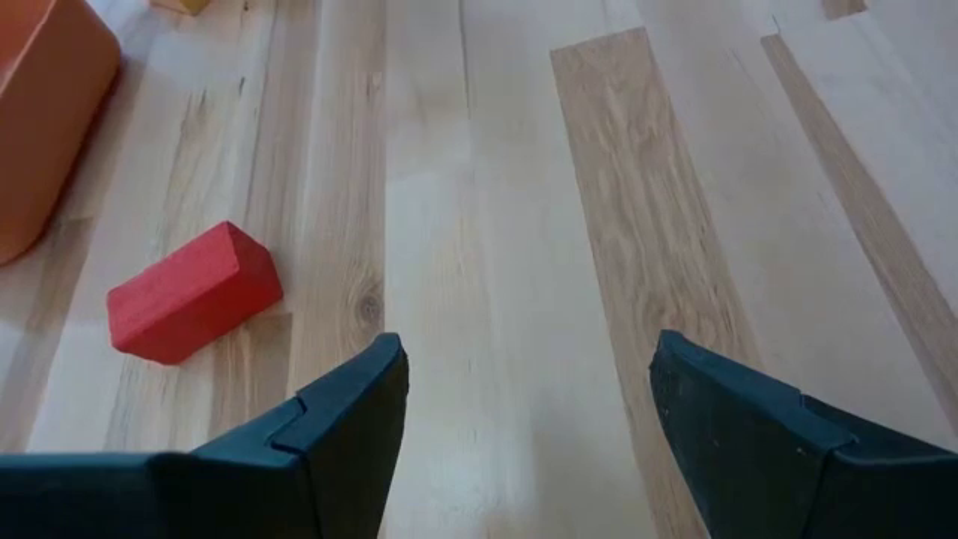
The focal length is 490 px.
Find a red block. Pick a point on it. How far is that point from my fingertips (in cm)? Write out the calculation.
Where the fingertips would meet: at (528, 359), depth ≈ 11.0 cm
Red block: at (207, 286), depth ≈ 19.5 cm
Ahead = object depth − fingertip depth = 19.5 − 11.0 = 8.5 cm
Right of the fingertips ≈ -12.2 cm
Down from the fingertips ≈ -1.4 cm
Total distance = √(ahead² + right² + down²) = √(8.5² + (-12.2)² + (-1.4)²) = 14.9 cm
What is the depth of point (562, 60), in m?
0.238
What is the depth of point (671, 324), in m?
0.174
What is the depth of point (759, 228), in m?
0.180
